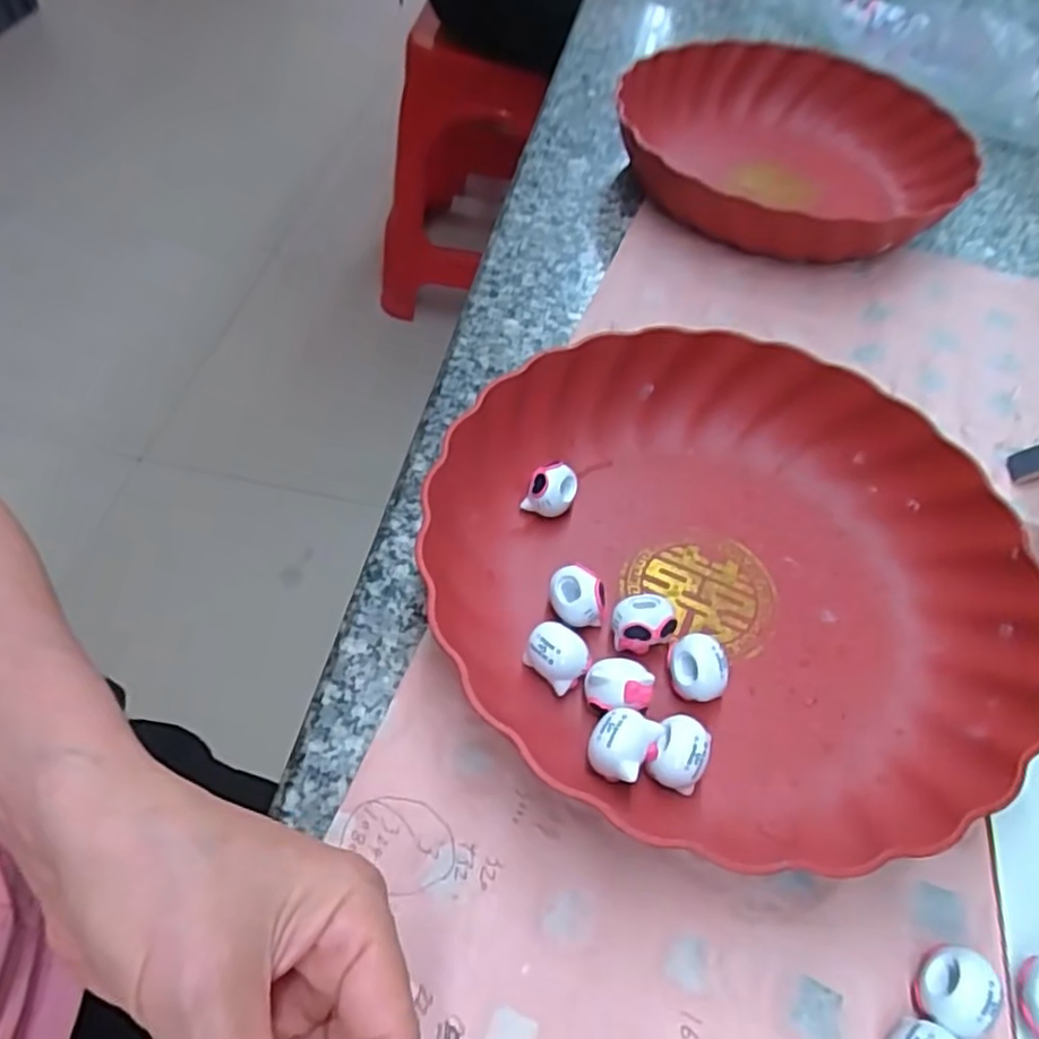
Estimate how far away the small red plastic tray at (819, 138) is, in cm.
53.9
